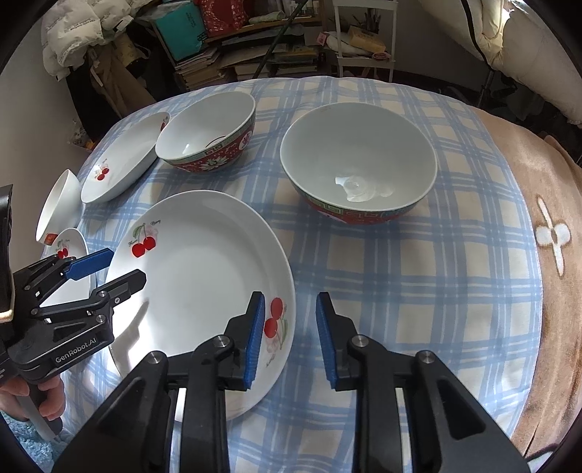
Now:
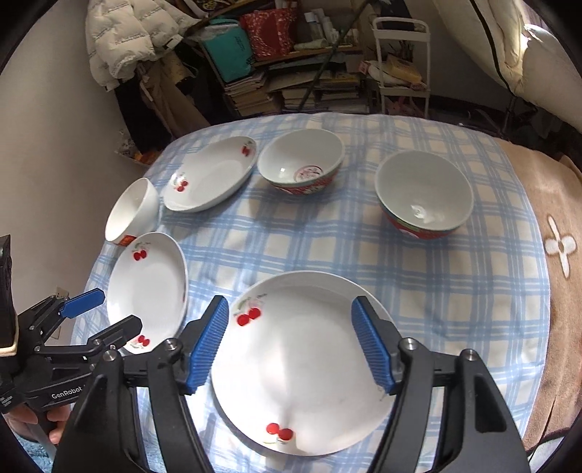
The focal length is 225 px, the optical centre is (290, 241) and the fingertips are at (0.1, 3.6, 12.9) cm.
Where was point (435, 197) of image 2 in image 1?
[379, 163]
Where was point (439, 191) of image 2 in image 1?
[387, 156]
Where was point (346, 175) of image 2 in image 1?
[263, 143]
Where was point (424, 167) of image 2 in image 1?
[363, 124]
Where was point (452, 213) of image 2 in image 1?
[406, 185]
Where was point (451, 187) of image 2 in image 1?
[405, 149]
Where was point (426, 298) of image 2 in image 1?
[362, 311]
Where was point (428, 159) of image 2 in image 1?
[370, 112]
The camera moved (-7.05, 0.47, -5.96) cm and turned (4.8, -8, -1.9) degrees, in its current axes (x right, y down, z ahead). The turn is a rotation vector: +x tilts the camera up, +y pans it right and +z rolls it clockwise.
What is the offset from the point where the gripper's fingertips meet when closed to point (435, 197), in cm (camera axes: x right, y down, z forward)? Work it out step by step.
Match in image 1: (379, 163)
Lens distortion: too large to triangulate
Estimated depth ≈ 22.6 cm
Right of the camera ≈ 17.5 cm
Down from the camera ≈ -5.4 cm
Offset = (right, down, depth) - fingertips = (17.5, -5.4, 22.6) - (0.1, 3.6, 12.9) = (17.4, -9.0, 9.7) cm
Between the fingers? no
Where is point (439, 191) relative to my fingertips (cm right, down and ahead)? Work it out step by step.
Match in image 1: (387, 156)
Lens distortion: too large to triangulate
Estimated depth ≈ 21.7 cm
Right of the camera ≈ 17.6 cm
Down from the camera ≈ -5.9 cm
Offset = (right, down, depth) - fingertips = (17.6, -5.9, 21.7) - (0.1, 3.6, 12.9) = (17.5, -9.5, 8.8) cm
Between the fingers? no
